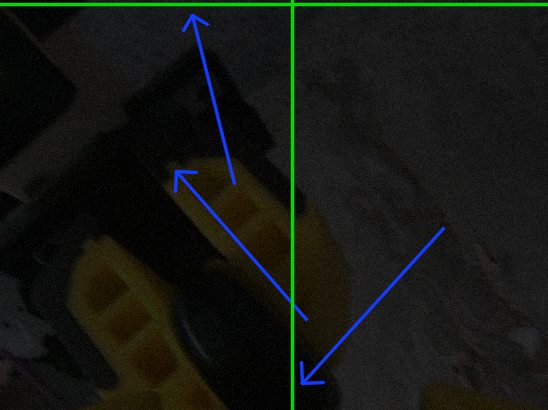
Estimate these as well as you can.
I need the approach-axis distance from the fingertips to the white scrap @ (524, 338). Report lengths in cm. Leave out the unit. 18.5
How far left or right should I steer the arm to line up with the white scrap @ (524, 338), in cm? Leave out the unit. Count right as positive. 16.5
